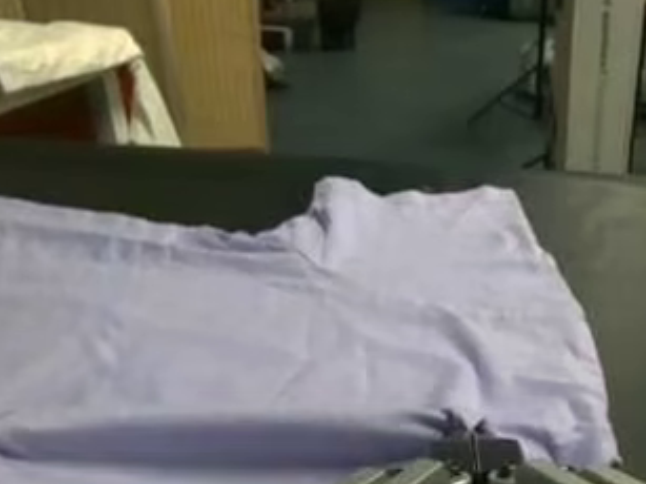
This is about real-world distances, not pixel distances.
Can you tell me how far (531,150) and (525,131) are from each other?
0.273 metres

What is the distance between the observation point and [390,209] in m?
0.476

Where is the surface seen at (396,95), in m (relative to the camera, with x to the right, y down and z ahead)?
(0.417, -0.803, 3.854)

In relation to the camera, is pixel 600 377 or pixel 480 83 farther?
pixel 480 83

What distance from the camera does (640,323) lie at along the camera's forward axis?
1.107ft

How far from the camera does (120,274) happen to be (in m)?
0.419

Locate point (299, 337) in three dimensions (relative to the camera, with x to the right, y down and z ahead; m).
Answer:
(-0.010, 0.048, 0.352)

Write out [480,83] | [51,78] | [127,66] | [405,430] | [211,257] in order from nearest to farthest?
[405,430]
[211,257]
[51,78]
[127,66]
[480,83]

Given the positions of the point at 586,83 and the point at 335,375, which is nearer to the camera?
the point at 335,375

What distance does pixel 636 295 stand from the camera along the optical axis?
0.360 metres

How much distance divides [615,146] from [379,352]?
0.995 metres

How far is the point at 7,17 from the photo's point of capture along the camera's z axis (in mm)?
2375

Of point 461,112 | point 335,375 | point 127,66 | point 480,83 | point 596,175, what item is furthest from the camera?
point 480,83

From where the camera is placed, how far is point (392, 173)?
1.795 feet

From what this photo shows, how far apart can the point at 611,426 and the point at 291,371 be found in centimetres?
14.6

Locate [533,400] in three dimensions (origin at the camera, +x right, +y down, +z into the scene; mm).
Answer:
(90, 68, 283)

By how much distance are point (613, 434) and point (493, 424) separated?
0.165ft

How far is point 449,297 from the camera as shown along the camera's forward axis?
0.373m

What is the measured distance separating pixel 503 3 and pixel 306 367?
6.323m

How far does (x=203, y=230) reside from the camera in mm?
463

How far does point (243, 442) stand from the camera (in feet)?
0.924

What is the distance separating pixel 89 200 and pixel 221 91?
2124mm
